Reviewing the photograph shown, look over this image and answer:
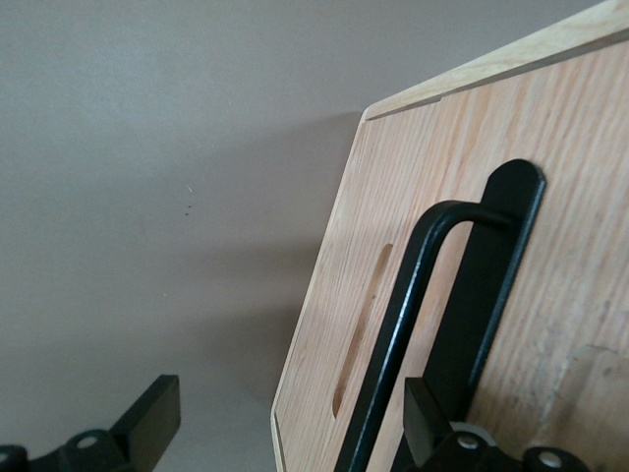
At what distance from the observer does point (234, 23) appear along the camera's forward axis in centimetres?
33.4

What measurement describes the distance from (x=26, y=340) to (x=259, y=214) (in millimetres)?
239

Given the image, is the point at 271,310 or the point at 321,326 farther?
the point at 271,310

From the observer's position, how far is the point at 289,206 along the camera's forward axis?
377 millimetres

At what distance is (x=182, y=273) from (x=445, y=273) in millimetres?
272

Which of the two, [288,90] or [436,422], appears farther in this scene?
[288,90]

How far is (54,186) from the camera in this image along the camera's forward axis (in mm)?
324

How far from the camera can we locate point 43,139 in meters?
0.315

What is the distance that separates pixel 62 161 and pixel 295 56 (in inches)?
8.81

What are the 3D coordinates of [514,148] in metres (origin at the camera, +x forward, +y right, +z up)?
(0.152, 0.079, 0.037)

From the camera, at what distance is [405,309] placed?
132mm

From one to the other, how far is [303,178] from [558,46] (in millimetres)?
258

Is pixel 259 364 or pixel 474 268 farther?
pixel 259 364

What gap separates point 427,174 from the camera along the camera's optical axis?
0.707ft

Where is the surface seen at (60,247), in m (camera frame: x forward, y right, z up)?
(0.334, -0.227, -0.005)

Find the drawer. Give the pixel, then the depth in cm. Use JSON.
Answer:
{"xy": [549, 245], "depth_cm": 12.6}

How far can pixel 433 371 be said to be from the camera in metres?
0.157

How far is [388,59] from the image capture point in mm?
373
